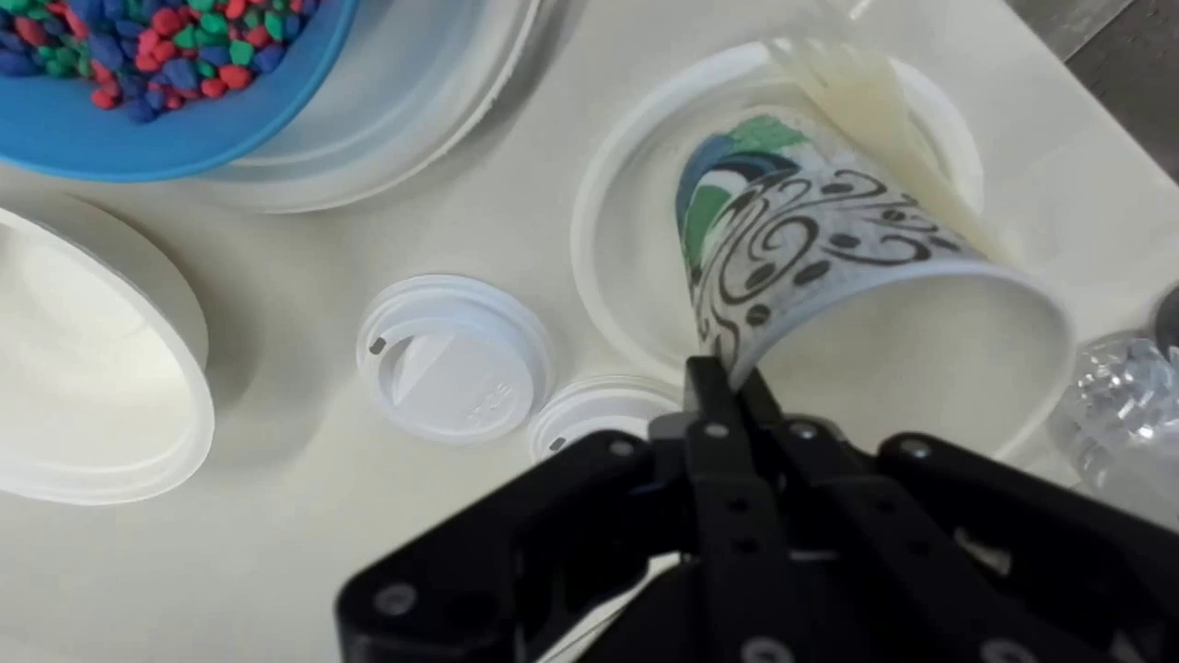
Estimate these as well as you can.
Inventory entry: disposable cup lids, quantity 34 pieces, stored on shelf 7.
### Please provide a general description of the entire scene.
A black robotic gripper is positioned at a patterned paper cup above a pale table. Around it are white cup lids, a white bowl, white plates, a pale fork and a clear plastic object. In one corner, a blue bowl holds small red, green and blue pebbles.

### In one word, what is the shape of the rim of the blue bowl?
Round

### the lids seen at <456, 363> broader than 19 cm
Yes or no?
no

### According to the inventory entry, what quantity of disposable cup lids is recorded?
34 pieces

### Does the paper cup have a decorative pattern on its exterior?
Yes, the exterior of the paper cup bears a decorative swirling pattern.

